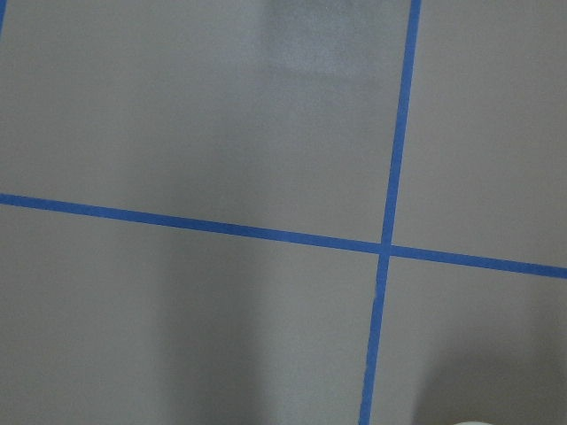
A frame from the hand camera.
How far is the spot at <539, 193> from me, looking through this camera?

approx. 0.387 meters

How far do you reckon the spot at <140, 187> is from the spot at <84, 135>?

approx. 0.073 meters

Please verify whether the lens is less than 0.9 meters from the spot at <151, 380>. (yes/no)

yes

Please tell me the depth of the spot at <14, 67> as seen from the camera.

approx. 0.394 meters

